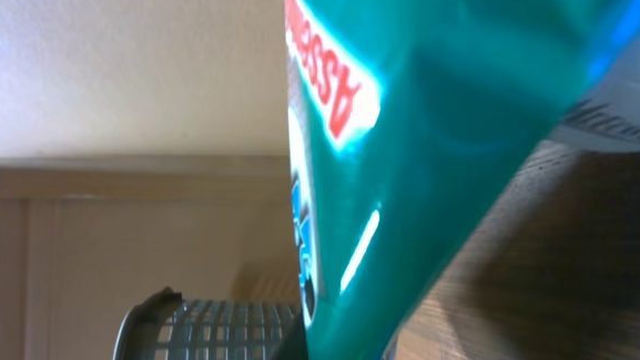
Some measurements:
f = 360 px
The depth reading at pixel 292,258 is 873 millimetres.
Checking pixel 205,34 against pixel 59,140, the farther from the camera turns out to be pixel 59,140.
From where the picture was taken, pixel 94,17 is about 326 millimetres away.
